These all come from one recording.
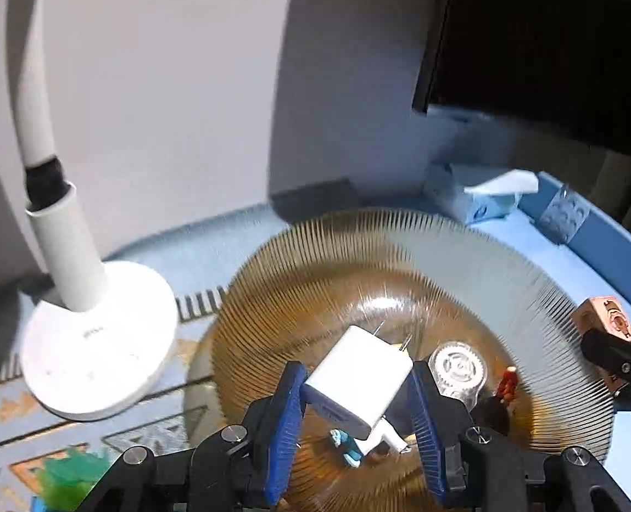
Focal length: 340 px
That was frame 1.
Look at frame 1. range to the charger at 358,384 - 10 cm
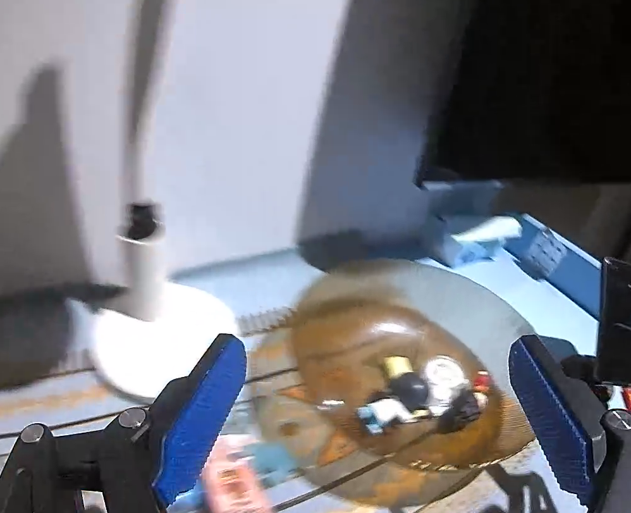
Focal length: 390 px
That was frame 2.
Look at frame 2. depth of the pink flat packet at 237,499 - 24 cm
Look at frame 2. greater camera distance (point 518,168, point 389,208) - Point 389,208
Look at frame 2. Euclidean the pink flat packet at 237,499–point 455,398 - 23 cm
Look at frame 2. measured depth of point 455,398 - 35 cm
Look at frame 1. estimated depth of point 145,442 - 18 cm
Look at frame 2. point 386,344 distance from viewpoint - 43 cm
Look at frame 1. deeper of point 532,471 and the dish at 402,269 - The dish at 402,269
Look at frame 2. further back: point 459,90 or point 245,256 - Point 245,256
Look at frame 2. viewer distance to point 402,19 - 40 cm
